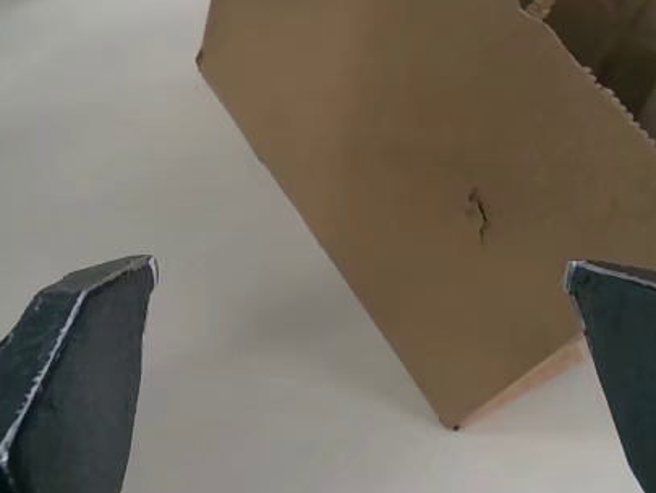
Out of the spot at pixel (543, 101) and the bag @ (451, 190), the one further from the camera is the bag @ (451, 190).
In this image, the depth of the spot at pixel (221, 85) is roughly 0.30 metres.
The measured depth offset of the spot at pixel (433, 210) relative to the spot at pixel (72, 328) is 0.14 metres.
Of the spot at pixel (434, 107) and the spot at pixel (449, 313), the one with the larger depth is the spot at pixel (449, 313).
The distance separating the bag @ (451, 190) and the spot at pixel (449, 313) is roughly 0.05 metres.
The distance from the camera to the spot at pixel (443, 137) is 0.19 metres.
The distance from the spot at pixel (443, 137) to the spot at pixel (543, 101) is 0.04 metres.
